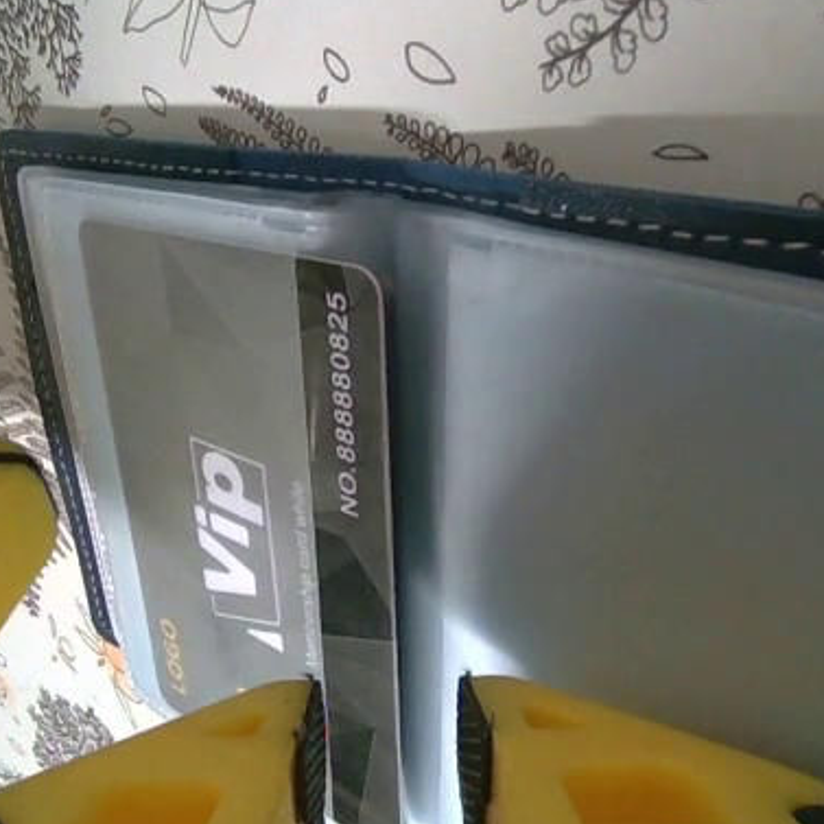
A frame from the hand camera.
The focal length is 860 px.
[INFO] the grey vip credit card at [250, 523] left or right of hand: Left
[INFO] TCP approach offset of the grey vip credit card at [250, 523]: 2.8 cm
